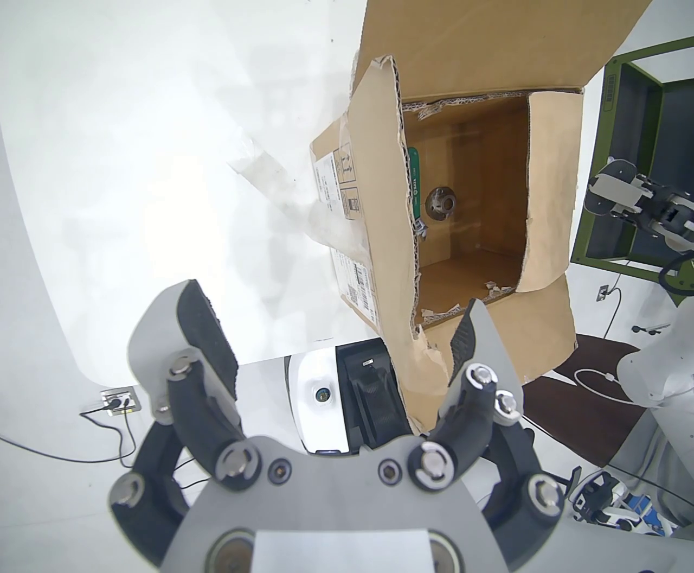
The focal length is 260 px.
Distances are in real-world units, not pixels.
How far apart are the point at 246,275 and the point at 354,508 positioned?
0.365 meters

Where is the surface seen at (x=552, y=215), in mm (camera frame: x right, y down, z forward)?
(267, -93, 310)

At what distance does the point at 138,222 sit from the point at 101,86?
0.154 m

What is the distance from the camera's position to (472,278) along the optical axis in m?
0.394

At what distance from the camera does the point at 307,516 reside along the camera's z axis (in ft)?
0.170

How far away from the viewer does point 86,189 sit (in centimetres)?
28.9

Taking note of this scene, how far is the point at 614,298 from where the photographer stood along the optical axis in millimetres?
1873

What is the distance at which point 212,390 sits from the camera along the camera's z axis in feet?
0.262

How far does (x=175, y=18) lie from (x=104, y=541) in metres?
1.951

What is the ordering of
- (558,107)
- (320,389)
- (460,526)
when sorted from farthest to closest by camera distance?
(320,389) → (558,107) → (460,526)

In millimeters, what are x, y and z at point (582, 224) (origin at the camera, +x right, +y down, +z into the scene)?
(850, -226, 848)

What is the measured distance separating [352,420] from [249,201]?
89.0 cm

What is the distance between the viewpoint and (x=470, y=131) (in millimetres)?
419

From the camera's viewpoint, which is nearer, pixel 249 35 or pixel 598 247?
pixel 249 35

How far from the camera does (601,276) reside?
1.746m

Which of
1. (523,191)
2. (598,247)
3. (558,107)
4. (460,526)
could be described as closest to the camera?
(460,526)

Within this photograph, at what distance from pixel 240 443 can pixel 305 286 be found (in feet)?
1.184

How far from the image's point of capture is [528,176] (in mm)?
280

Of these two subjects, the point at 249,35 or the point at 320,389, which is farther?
the point at 320,389

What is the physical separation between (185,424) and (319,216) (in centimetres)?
34.3

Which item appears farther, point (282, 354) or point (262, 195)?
point (282, 354)

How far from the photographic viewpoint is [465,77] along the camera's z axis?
0.218 meters

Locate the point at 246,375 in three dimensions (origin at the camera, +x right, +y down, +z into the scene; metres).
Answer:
(-0.390, 0.367, 1.100)
